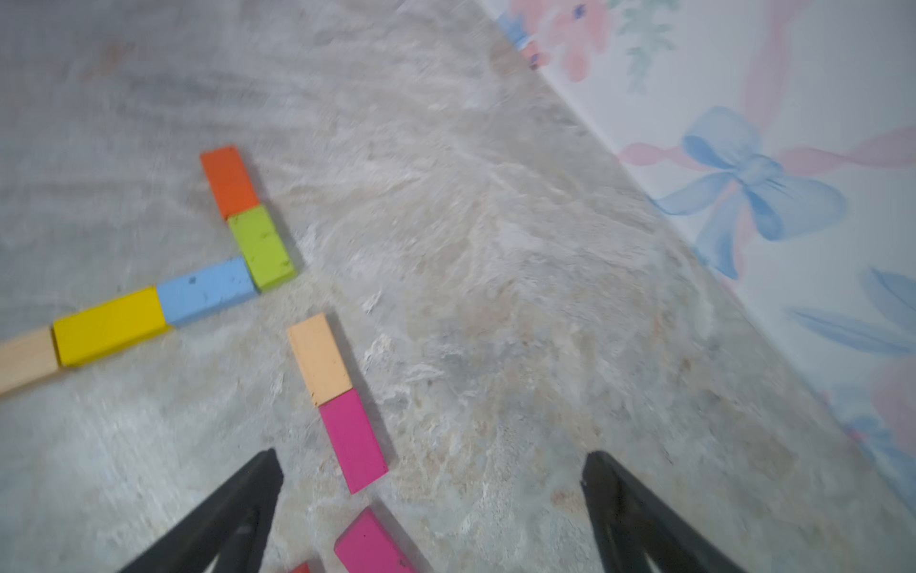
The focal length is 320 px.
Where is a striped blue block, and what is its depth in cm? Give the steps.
Pixel: (217, 287)
Edge pixels: (199, 271), (213, 313)
Size in pixels = sqrt((213 - 199)**2 + (313 - 271)**2) = 44 px
Real size ~ 3.1 cm
Depth = focal length * real size / size in pixels = 320 * 3.1 / 44 = 22.5 cm
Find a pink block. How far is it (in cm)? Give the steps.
Pixel: (354, 442)
Edge pixels: (334, 448), (373, 433)
Size in pixels = sqrt((373 - 334)**2 + (448 - 433)**2) = 42 px
Real size ~ 2.9 cm
Depth = focal length * real size / size in pixels = 320 * 2.9 / 42 = 22.1 cm
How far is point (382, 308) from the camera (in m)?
0.278
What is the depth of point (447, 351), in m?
0.279
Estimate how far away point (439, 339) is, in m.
0.281
